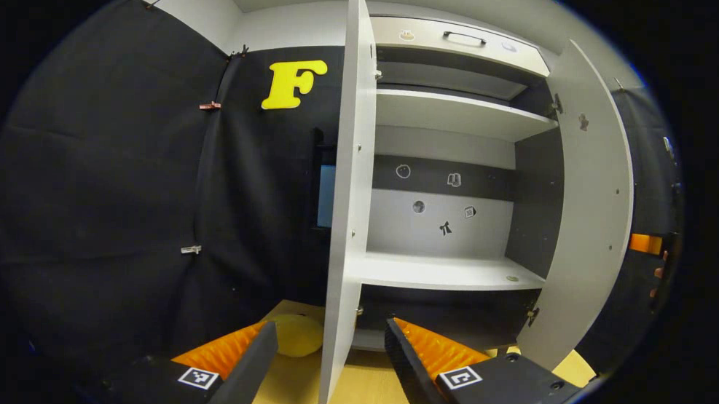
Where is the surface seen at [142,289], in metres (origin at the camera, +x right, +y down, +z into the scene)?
(-0.743, 0.338, 0.484)

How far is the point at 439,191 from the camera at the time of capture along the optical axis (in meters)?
0.716

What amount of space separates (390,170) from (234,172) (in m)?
0.653

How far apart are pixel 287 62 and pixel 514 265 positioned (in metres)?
1.331

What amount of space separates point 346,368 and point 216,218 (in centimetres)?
84.2

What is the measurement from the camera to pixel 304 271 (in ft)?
3.087

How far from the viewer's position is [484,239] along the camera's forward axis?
0.706 meters

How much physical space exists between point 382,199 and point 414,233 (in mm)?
158

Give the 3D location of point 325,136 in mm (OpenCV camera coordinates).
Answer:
(-136, -310, 923)

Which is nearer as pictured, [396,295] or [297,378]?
[297,378]

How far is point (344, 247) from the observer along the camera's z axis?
0.208 m

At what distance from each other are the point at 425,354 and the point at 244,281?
1.065 metres

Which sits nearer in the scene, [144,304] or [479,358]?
[479,358]

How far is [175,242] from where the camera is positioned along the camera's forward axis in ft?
2.264

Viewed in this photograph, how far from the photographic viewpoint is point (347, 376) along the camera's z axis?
17.62 inches

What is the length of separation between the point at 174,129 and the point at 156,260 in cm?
56.9

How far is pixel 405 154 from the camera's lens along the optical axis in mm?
723

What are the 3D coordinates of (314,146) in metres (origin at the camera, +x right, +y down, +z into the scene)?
(-0.182, -0.262, 0.924)

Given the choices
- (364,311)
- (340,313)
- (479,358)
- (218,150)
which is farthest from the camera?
(218,150)

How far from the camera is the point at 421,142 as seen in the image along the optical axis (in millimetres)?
718

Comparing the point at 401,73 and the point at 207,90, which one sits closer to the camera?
the point at 401,73

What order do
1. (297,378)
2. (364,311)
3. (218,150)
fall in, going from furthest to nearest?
(218,150)
(364,311)
(297,378)

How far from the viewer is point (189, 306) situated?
71.3cm
